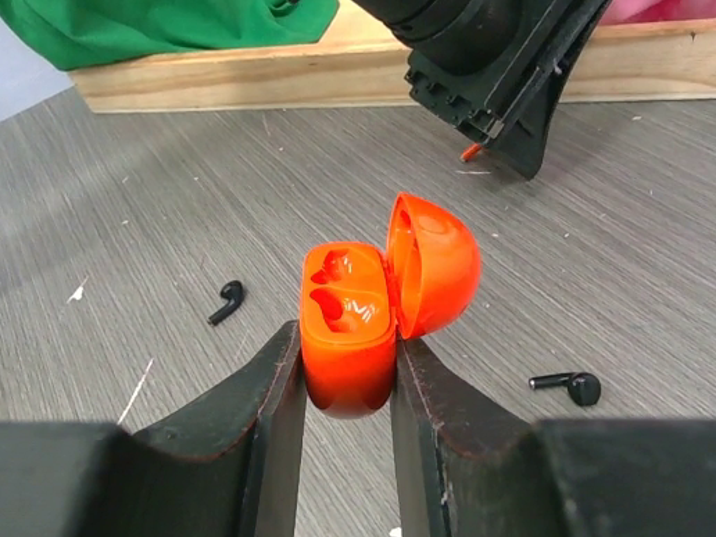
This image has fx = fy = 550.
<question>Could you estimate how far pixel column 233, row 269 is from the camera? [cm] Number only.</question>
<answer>36.8</answer>
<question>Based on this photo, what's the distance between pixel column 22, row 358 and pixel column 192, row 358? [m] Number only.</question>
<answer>0.124</answer>
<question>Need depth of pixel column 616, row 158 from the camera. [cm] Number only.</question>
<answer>36.2</answer>
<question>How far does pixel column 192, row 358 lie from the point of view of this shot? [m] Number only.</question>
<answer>0.327</answer>
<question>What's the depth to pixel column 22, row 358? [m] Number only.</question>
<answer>0.354</answer>
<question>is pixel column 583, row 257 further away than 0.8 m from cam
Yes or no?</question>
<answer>No</answer>
